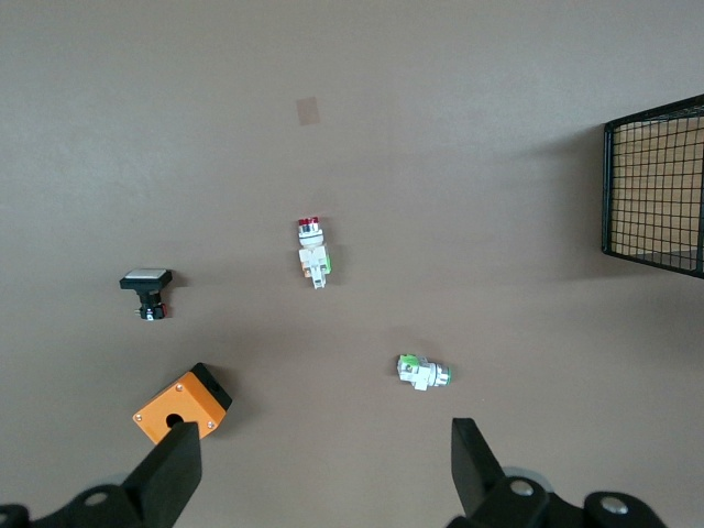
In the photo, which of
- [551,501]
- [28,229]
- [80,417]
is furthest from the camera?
[80,417]

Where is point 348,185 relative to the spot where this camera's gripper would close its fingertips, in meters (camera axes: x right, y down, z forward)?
(0.002, -0.162, 0.349)

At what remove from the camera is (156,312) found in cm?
53.2

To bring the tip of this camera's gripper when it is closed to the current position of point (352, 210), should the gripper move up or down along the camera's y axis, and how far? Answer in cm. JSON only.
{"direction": "up", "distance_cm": 13.3}

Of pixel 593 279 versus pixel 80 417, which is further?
pixel 80 417

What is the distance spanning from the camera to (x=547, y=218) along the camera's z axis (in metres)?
0.517

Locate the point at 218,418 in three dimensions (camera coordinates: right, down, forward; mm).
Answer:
(-166, 182, 515)

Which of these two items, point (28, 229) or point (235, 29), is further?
point (28, 229)

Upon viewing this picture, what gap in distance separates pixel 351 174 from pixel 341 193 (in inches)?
0.99

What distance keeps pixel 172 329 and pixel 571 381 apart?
52.7 cm

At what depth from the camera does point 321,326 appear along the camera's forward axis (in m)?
0.547

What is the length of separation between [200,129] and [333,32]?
190 mm

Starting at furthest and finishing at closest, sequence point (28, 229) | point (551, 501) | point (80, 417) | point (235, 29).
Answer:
point (80, 417) → point (28, 229) → point (235, 29) → point (551, 501)

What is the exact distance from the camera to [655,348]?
54.8 centimetres

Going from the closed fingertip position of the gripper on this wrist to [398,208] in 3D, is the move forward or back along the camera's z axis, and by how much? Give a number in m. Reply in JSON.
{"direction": "forward", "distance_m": 0.353}

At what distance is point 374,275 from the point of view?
1.752 feet

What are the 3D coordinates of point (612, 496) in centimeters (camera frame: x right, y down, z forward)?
(6.0, 5.4, 9.9)

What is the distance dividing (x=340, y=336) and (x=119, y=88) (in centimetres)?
39.7

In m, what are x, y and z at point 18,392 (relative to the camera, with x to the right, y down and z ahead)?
(-0.454, 0.166, 0.569)

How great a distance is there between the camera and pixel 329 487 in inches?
23.37

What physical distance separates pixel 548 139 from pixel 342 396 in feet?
1.345

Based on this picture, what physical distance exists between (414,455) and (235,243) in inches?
14.62

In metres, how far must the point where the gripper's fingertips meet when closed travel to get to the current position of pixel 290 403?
0.428

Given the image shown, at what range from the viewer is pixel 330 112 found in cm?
49.7

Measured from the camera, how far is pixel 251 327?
1.800 ft

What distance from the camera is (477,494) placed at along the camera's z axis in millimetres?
117

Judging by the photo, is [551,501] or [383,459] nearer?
[551,501]
